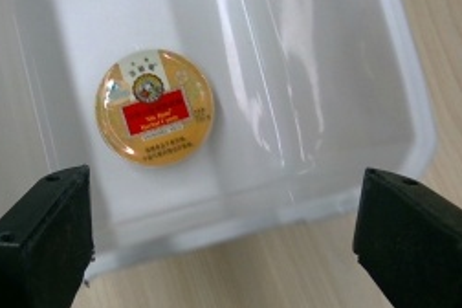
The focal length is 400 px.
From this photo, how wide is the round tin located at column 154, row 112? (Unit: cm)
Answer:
6.9
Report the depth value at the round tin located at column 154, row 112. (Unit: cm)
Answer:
23.6
